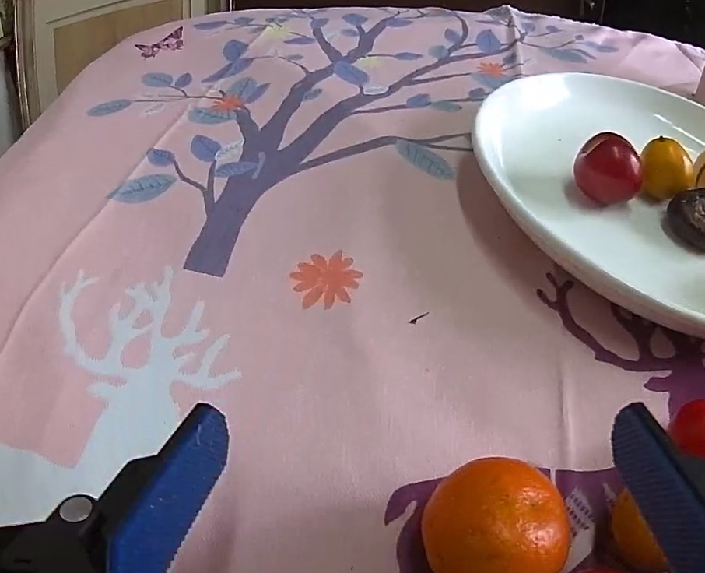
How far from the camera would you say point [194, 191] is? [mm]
268
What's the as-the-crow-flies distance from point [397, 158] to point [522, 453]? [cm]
19
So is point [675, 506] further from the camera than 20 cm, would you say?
No.
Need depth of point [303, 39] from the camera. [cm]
43
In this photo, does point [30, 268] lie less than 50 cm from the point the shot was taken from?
Yes.
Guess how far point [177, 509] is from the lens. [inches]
3
